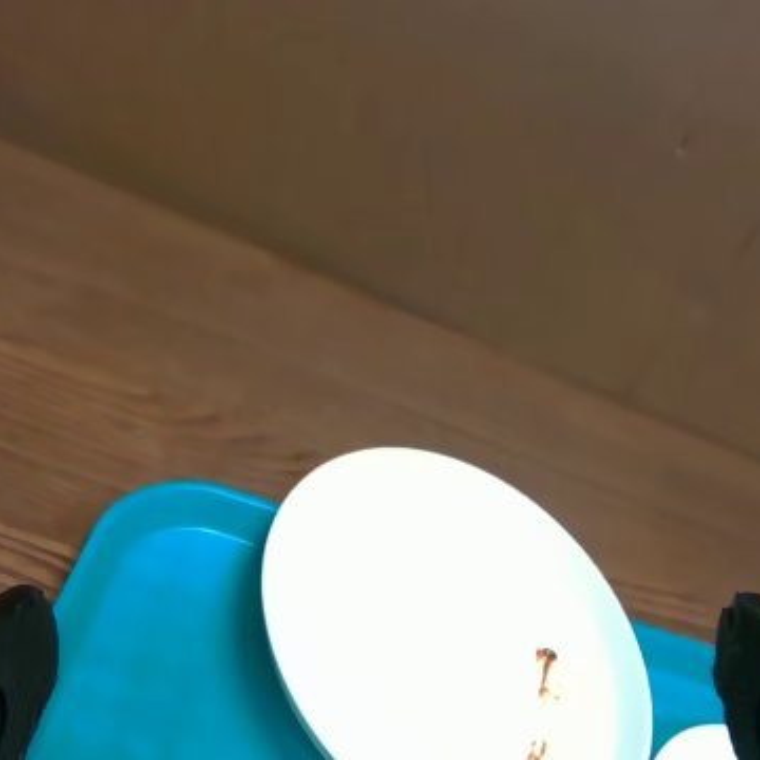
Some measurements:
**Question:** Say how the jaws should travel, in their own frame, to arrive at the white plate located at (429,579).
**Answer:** 21 millimeters right, 164 millimeters down, 190 millimeters forward

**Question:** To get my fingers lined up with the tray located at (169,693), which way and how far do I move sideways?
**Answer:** 77 millimeters left

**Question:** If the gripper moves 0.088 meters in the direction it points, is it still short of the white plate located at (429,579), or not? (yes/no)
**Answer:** yes

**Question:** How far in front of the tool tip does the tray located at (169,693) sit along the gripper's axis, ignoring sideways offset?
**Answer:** 100 millimeters

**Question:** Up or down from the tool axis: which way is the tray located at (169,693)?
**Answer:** down

